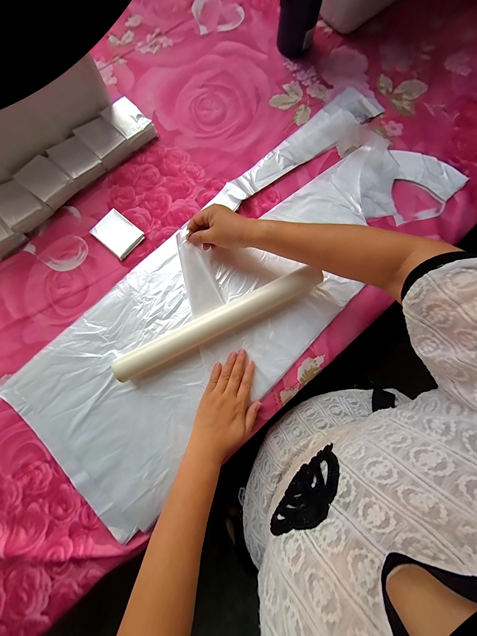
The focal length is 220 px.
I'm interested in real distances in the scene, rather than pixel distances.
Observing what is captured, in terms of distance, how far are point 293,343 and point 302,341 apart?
0.016 m

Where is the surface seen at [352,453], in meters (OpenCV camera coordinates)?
(0.117, 0.138, 0.236)

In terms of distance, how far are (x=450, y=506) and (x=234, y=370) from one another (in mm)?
252

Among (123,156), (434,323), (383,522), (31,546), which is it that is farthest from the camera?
(123,156)

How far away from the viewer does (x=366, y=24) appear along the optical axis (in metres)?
0.447

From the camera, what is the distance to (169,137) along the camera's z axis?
0.429 metres

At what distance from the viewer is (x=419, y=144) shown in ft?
1.415

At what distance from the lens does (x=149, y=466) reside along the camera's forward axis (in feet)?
1.135

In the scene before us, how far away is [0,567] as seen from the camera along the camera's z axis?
327 millimetres

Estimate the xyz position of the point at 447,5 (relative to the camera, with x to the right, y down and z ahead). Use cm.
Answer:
(44.4, -66.7, 45.2)

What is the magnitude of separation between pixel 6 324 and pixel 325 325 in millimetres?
549

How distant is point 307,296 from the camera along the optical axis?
38.8 cm

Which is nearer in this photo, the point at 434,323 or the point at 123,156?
the point at 434,323

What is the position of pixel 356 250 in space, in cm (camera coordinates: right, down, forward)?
(14.3, -8.4, 26.8)

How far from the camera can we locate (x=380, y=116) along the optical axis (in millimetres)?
438

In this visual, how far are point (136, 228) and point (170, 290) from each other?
13.4cm

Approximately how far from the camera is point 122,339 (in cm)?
37.1

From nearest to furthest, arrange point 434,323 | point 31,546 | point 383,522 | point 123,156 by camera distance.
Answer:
point 383,522, point 434,323, point 31,546, point 123,156

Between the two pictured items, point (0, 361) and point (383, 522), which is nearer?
point (383, 522)

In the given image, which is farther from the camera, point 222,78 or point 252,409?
point 222,78

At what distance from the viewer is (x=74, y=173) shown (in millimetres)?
391

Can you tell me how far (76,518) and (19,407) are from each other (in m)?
0.192

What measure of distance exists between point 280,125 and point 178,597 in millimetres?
718
